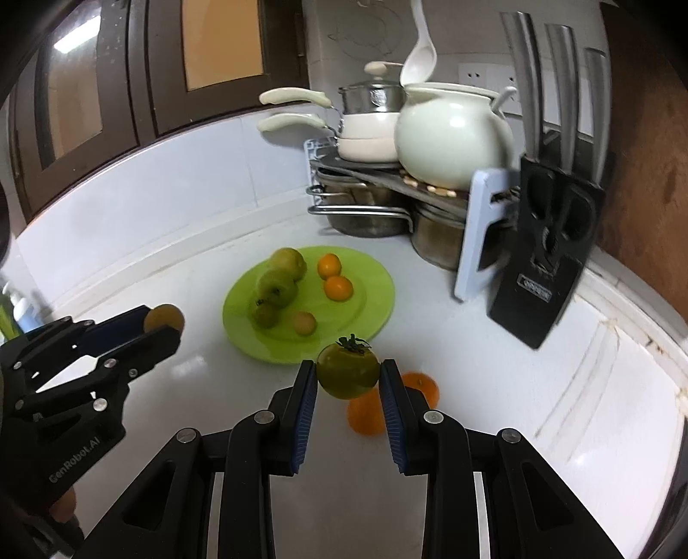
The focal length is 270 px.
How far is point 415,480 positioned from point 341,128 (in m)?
0.494

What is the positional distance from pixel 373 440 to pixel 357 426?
0.081 ft

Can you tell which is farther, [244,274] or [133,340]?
[244,274]

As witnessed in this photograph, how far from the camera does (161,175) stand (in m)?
0.373

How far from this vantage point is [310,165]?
495 mm

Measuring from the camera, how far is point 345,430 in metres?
0.211

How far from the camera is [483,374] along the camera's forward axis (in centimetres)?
23.9

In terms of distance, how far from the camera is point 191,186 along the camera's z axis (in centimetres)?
42.1

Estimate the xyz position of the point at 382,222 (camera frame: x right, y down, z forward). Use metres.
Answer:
(0.058, -0.124, 0.439)

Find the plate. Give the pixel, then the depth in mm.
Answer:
(370, 275), 356 mm

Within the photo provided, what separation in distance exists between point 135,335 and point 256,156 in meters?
0.457

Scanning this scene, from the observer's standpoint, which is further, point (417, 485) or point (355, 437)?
point (355, 437)

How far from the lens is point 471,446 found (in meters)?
0.064

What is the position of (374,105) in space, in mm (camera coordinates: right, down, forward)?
(42, -303, 342)

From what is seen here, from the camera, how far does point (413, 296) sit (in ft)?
1.113

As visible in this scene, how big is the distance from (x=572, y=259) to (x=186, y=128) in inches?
25.96

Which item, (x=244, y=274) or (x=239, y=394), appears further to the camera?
(x=244, y=274)

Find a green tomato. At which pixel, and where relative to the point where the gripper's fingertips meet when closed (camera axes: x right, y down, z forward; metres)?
(348,370), offset (-0.001, -0.005, -0.020)

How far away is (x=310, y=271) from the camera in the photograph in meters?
0.388
